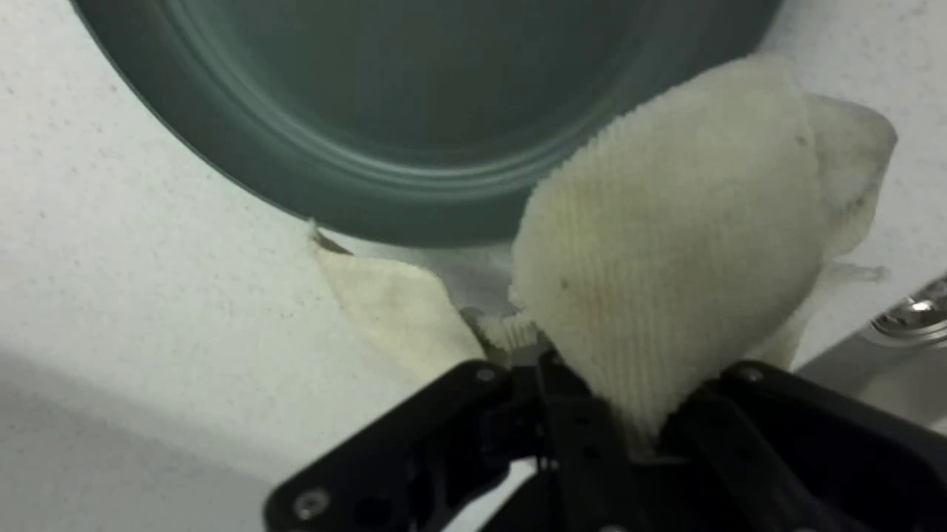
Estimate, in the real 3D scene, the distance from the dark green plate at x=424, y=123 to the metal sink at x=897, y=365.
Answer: 0.513 meters
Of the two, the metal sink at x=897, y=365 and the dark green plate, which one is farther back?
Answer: the metal sink
